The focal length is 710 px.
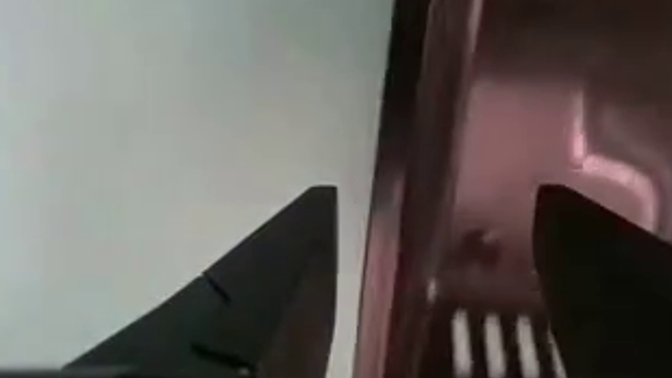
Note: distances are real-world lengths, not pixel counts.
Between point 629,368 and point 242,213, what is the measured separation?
9.4 cm

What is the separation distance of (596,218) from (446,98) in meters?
0.049

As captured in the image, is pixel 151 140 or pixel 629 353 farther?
pixel 151 140

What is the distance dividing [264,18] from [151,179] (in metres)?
0.044

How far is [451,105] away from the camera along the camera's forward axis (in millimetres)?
135

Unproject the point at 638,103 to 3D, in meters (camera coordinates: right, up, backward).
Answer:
(0.058, 0.016, -0.131)

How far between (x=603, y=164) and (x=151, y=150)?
0.093 metres

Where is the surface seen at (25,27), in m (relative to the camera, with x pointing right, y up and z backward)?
(-0.061, 0.032, -0.142)

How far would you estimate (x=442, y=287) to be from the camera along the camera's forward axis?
6.03 inches

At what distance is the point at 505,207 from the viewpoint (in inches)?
5.71

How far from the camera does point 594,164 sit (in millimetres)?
139

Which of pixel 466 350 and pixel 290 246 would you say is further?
pixel 466 350

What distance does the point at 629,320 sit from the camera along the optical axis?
7.8 centimetres

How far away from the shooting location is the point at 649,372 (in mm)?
75

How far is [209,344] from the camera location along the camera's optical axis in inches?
2.55

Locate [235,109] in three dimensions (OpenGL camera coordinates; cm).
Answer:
(-2.0, 1.6, -14.5)

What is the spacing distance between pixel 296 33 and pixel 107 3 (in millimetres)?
37

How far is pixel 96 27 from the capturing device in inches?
5.51

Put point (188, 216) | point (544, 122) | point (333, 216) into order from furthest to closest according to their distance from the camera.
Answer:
point (188, 216) → point (544, 122) → point (333, 216)

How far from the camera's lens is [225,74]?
14.2 centimetres

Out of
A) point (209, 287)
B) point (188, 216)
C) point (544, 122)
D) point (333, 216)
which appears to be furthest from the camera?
point (188, 216)

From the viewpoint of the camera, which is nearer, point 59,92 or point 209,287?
point 209,287

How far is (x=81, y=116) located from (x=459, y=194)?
0.260 ft
